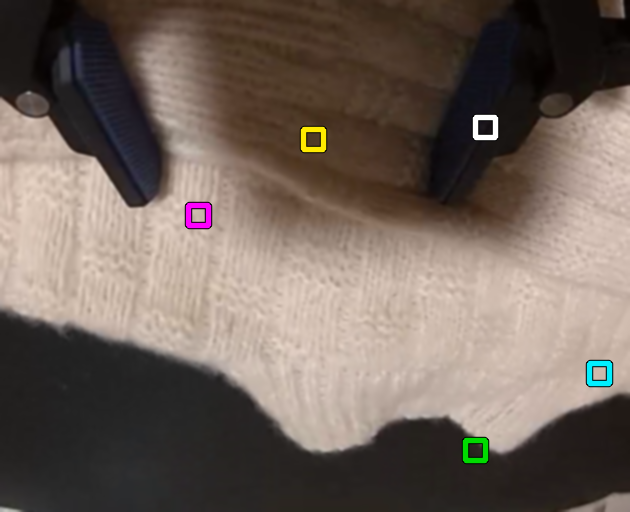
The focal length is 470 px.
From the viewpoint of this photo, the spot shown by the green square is 21.4 cm away.
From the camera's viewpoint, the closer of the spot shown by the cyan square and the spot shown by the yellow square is the spot shown by the yellow square.
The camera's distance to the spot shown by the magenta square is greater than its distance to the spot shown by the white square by 4.0 cm.
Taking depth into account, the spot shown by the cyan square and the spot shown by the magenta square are 17.2 cm apart.
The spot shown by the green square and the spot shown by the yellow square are 18.2 cm apart.
